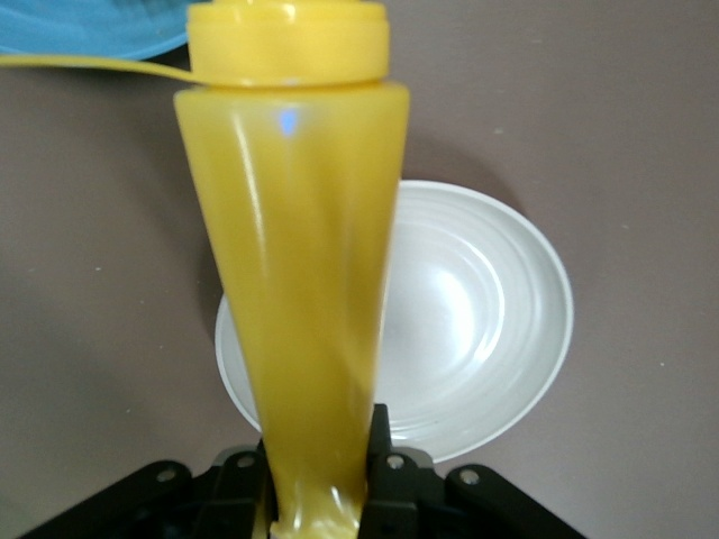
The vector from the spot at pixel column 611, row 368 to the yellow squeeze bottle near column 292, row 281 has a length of 301 millimetres.
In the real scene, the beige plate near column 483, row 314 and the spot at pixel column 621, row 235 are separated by 92 millimetres, point to point.
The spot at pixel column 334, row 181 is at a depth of 75 millimetres.
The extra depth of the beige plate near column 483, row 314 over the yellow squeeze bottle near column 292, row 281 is 182 millimetres.
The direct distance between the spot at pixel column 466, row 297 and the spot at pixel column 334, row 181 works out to 193 millimetres.
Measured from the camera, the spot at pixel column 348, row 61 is 72 millimetres away.
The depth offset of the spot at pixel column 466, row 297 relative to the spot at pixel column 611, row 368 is -50 millimetres.
